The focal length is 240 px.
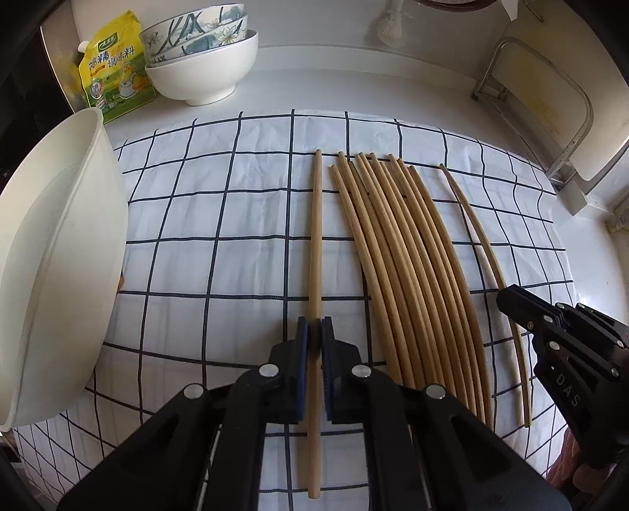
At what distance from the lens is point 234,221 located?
15.4 cm

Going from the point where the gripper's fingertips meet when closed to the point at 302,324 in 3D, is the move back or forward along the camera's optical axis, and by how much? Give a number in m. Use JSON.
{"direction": "back", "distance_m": 0.018}

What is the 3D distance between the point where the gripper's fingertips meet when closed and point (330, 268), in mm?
36

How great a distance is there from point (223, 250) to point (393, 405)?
128 mm

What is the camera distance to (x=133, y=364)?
0.366 feet

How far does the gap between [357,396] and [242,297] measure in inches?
3.46

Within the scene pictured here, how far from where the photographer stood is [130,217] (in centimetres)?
15.3

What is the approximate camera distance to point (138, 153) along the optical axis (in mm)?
175

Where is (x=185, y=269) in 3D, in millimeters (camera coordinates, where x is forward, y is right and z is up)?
(139, -82, -4)

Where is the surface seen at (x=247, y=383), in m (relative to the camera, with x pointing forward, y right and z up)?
(0.071, -0.022, -0.040)

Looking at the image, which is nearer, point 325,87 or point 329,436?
point 329,436

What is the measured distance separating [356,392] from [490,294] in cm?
13.9

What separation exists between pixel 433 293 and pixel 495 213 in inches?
4.79

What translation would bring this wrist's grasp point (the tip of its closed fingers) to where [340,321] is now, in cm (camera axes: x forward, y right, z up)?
(0.2, 1.5, 0.2)

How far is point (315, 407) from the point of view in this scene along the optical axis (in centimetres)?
11.1

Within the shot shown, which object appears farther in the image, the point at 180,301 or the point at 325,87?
the point at 325,87

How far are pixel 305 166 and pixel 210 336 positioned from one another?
5.42 inches

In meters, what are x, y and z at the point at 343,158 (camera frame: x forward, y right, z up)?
(0.178, 0.024, 0.084)

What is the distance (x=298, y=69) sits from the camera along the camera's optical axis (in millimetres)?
266

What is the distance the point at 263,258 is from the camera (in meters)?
0.145

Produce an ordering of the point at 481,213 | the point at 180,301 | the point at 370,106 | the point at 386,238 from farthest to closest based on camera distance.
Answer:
the point at 370,106
the point at 481,213
the point at 386,238
the point at 180,301

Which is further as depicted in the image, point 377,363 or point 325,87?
point 325,87

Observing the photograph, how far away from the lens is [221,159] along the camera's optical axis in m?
0.172

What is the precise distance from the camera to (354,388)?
0.241 ft

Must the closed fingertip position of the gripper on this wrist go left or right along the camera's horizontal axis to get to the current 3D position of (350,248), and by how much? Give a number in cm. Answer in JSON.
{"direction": "right", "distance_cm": 2.3}

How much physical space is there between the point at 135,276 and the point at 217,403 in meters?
0.119

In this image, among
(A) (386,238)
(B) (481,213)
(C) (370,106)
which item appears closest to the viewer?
(A) (386,238)
